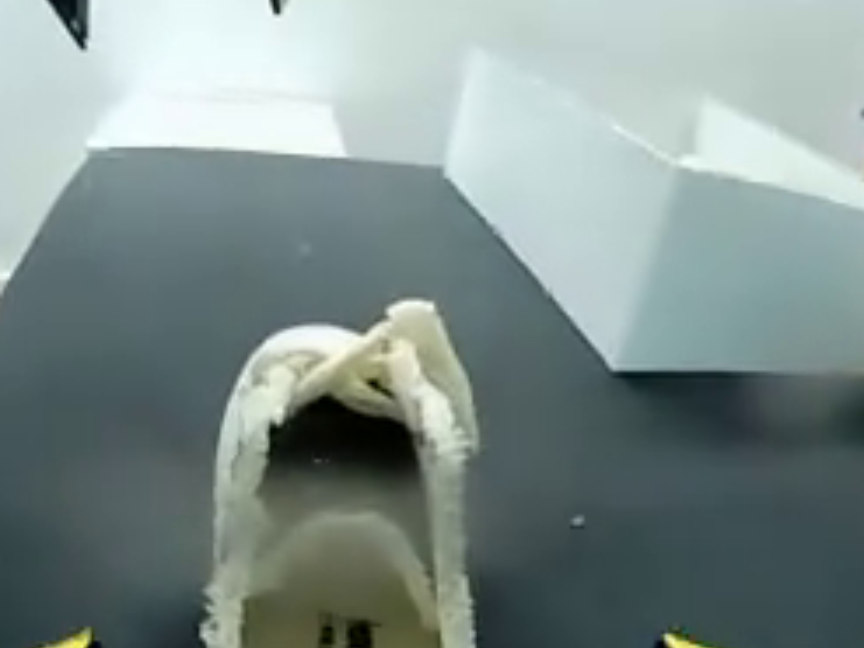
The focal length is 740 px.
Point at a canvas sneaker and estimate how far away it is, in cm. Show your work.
Position in the image: (341, 579)
Edge pixels: (200, 620), (473, 616)
Size in pixels = √((473 − 200)² + (620 − 616)²) = 273 px
Physical size ≈ 7.6 cm
Distance from the camera = focal length × physical size ÷ size in pixels = 740 × 7.6 ÷ 273 = 20.6 cm
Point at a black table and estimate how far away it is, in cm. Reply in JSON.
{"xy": [732, 509], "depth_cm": 35.9}
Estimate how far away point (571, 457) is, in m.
0.378
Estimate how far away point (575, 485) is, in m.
0.360
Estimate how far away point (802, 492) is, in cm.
38.0
